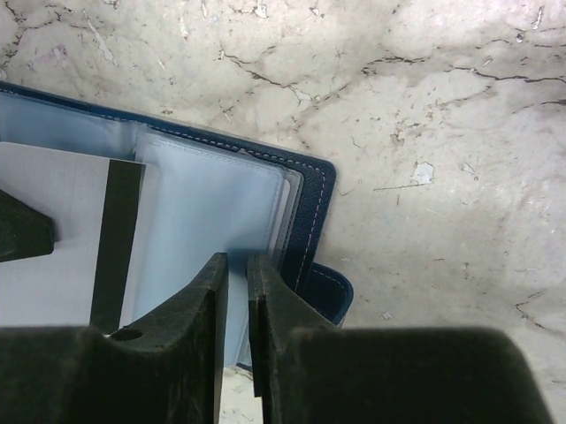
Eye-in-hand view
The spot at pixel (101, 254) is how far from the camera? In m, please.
~0.144 m.
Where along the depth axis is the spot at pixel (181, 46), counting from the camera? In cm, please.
~13.7 cm.
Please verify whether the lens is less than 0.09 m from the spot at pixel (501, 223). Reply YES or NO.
NO.
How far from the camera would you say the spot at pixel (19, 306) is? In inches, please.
~5.7 in.
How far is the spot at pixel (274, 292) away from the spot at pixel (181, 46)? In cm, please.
~9.6 cm.
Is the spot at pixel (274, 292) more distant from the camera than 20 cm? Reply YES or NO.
NO.
